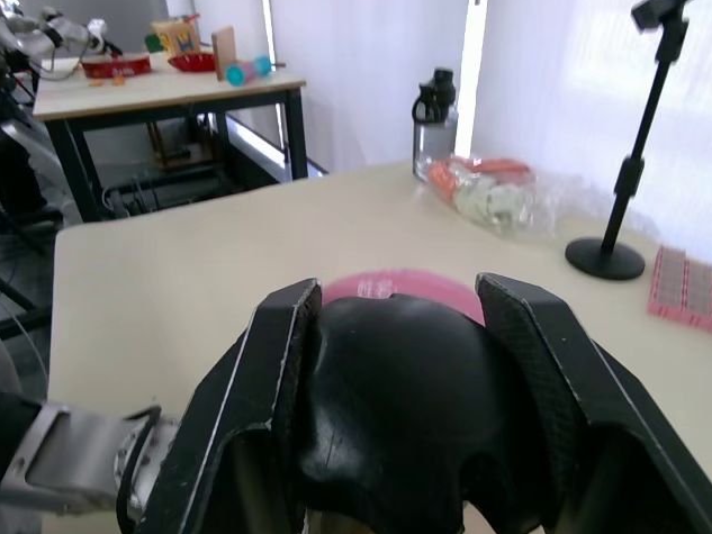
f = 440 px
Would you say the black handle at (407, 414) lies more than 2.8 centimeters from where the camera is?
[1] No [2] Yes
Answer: [2] Yes
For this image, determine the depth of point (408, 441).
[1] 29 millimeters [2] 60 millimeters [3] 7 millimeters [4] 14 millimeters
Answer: [2] 60 millimeters
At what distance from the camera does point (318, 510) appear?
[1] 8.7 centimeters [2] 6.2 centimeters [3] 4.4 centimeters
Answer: [2] 6.2 centimeters
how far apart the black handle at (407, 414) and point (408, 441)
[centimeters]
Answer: 0.4 centimeters
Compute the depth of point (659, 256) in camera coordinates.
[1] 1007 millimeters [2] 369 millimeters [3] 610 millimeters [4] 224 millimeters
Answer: [3] 610 millimeters
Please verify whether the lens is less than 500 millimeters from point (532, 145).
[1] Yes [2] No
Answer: [2] No
